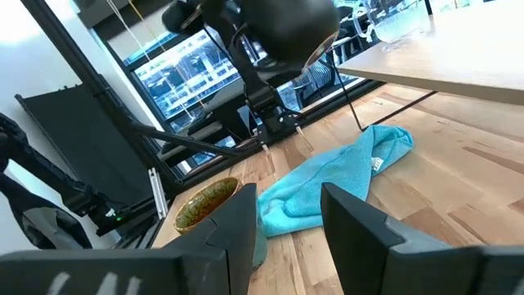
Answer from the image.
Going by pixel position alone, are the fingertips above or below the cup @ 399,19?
In the 2D image, the fingertips are below the cup @ 399,19.
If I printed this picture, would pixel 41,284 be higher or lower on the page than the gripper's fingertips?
Pixel 41,284 is lower in the picture.
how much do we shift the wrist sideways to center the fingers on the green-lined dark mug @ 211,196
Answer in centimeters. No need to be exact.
Probably 9 centimeters left.
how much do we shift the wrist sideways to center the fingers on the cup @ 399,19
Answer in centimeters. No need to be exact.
Probably 20 centimeters right.
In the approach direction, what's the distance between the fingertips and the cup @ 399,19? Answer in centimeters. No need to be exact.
38 centimeters from the fingertips.
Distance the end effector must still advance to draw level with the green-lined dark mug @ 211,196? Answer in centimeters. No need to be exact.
24 centimeters more.
